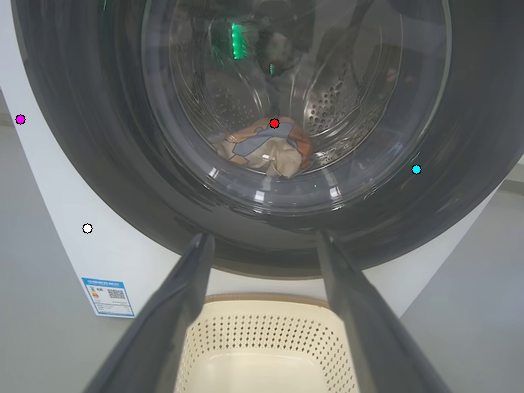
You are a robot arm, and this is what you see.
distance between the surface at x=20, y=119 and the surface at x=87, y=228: 151 millimeters
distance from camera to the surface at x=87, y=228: 355 millimeters
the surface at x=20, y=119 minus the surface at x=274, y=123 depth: -109 millimeters
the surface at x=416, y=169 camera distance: 280 millimeters
